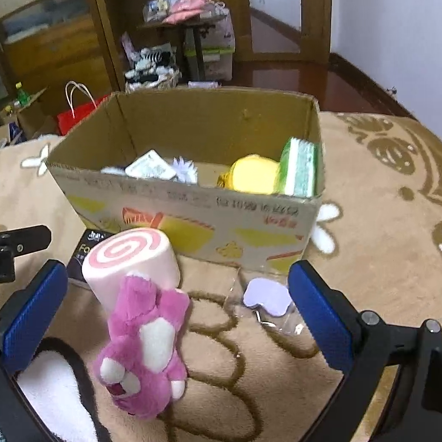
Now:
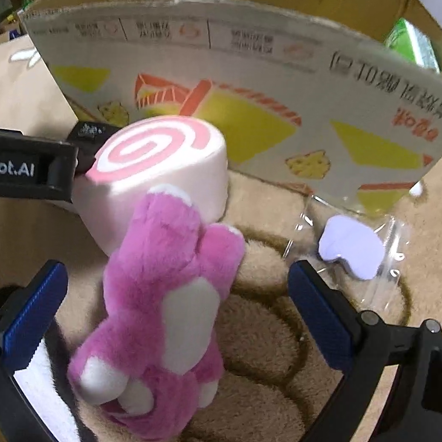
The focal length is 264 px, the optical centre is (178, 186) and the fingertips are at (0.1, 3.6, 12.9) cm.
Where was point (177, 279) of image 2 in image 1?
[146, 318]
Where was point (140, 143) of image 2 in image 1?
[122, 246]
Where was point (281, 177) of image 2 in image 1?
[218, 259]
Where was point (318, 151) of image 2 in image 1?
[231, 242]
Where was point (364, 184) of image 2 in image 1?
[269, 256]
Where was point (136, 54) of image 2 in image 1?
[120, 197]
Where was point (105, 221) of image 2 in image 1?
[105, 291]
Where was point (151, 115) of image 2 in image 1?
[132, 228]
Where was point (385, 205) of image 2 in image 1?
[288, 267]
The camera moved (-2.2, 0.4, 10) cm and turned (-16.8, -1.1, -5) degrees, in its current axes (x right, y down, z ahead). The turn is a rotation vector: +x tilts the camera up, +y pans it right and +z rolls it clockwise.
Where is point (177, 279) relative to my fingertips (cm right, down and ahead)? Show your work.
Same point in image 1: (146, 318)
Lens distortion: too large to triangulate
Depth ~ 9.3 cm
Right of the camera = (x - centre x) * depth / focal length = (177 - 178) * 9.3 / 264 = 0.0 cm
Down from the camera = (y - centre y) * depth / focal length = (279 - 186) * 9.3 / 264 = 3.3 cm
From the fingertips = (right, down, depth) - fingertips = (0.0, 3.3, 9.3) - (0.1, 3.6, 12.9) = (-0.1, -0.3, -3.6) cm
Between the fingers? maybe
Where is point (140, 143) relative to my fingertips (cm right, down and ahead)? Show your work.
Same point in image 1: (122, 246)
Lens distortion: too large to triangulate
Depth ~ 12.7 cm
Right of the camera = (x - centre x) * depth / focal length = (140 - 178) * 12.7 / 264 = -1.8 cm
Down from the camera = (y - centre y) * depth / focal length = (143 - 186) * 12.7 / 264 = -2.1 cm
From the fingertips = (right, down, depth) - fingertips = (-1.8, -2.1, 12.7) - (0.1, 3.6, 12.9) = (-1.9, -5.7, -0.2) cm
Between the fingers? no
